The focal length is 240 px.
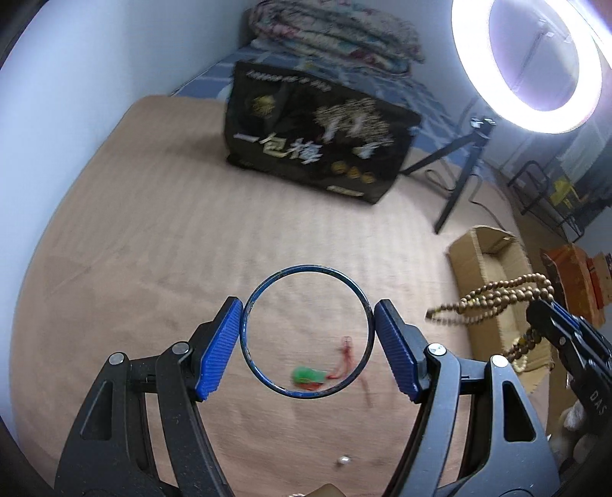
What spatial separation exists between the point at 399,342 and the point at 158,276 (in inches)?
8.87

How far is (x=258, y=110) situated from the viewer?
0.248 metres

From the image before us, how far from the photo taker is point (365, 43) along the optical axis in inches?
26.77

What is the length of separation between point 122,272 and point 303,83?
287 mm

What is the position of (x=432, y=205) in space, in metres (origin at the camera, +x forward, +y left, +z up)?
(0.377, -0.224, 0.065)

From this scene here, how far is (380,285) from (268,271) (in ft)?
0.424

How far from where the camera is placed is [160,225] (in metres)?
0.234

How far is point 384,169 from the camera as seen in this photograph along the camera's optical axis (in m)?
0.282

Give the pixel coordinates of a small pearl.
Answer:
(344, 461)

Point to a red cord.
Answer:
(347, 362)

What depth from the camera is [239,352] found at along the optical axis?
19.2 cm

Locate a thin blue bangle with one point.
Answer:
(267, 291)

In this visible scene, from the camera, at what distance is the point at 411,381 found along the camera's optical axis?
0.063 metres

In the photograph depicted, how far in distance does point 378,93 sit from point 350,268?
0.711 meters

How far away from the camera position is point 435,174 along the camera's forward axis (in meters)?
0.436

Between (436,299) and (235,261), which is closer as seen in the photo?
(235,261)

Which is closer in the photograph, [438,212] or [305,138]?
[305,138]

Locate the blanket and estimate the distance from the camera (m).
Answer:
(152, 237), 0.224 m

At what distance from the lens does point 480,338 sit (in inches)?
8.85

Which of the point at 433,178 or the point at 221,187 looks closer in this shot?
the point at 221,187

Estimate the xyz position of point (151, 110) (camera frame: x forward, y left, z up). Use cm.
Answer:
(32.8, 29.9, 25.2)
